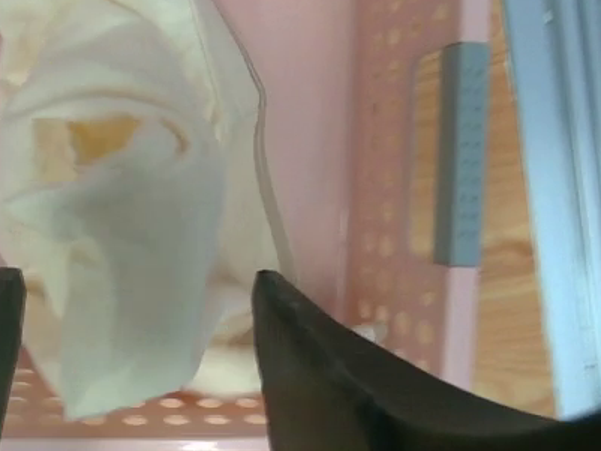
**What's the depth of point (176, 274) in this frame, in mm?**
It's about 200 mm away.

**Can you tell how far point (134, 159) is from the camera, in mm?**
Maybe 199 mm.

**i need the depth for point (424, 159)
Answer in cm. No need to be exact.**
Estimated at 26 cm.

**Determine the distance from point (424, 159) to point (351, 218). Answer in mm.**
Roughly 63 mm in a straight line.

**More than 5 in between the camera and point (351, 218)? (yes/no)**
Yes

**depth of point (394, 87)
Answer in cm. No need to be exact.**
Around 28 cm.

